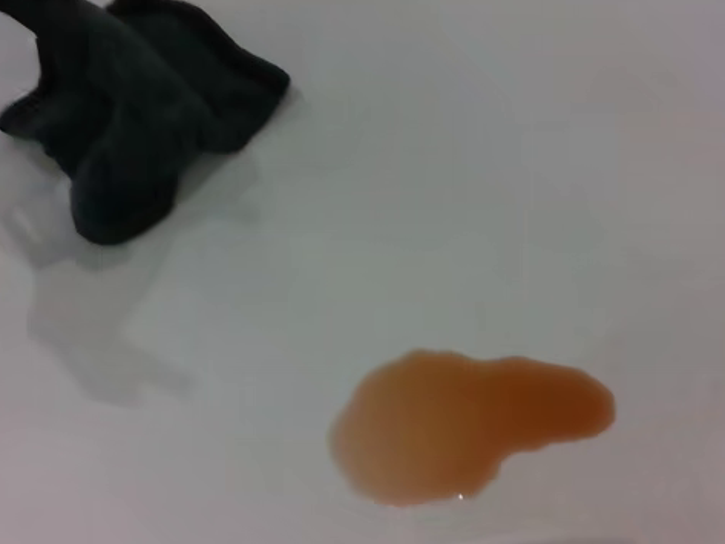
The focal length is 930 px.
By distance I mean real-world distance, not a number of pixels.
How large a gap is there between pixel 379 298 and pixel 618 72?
0.124 m

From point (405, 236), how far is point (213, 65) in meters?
0.110

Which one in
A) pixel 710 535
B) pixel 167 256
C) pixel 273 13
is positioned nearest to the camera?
pixel 710 535

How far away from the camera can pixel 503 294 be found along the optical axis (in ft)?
0.994

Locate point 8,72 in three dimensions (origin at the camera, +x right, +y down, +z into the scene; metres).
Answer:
(-0.151, -0.085, 0.398)

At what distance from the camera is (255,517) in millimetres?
277

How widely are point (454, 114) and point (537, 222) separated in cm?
5.7

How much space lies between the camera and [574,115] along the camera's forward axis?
33.6 centimetres

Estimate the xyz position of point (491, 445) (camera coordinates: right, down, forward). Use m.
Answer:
(0.038, 0.052, 0.277)

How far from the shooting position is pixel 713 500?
25.9 cm

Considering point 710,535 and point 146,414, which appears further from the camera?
point 146,414

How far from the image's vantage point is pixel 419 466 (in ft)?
0.908

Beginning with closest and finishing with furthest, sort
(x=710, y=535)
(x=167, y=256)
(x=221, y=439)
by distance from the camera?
(x=710, y=535) < (x=221, y=439) < (x=167, y=256)

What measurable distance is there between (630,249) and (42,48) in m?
0.237

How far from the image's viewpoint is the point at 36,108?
1.217ft

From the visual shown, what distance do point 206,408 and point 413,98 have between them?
14.1 cm

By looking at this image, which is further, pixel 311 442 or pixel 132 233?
pixel 132 233

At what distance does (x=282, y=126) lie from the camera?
0.356 metres

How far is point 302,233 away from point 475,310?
6.9cm

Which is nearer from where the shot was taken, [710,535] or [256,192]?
[710,535]

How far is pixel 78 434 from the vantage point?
0.301 meters

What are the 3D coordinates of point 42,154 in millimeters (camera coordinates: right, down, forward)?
(-128, -47, 370)

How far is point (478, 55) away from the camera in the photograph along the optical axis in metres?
0.358
